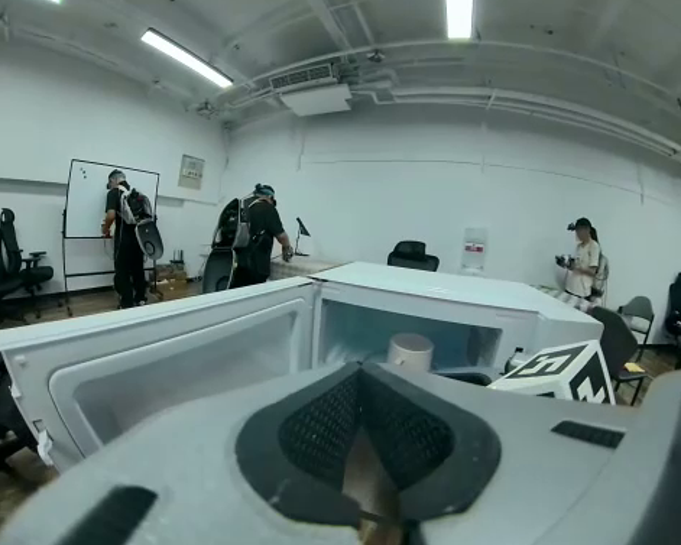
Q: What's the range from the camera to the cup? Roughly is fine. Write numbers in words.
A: Thirty-six centimetres
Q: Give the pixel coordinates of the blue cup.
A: No blue cup in this image
